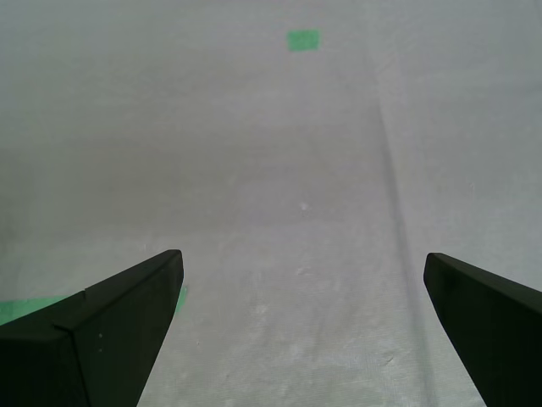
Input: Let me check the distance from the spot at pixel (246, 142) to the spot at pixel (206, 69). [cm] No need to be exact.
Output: Roughly 8 cm.
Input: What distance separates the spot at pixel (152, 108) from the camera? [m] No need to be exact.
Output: Roughly 0.27 m.
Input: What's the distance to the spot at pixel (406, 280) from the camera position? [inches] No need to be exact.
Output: Roughly 10 in.
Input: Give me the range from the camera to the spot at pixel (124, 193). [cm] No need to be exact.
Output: Roughly 25 cm.
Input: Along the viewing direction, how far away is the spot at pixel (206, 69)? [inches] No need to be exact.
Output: Roughly 11 in.
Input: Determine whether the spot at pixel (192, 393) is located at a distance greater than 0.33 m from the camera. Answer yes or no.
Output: No.
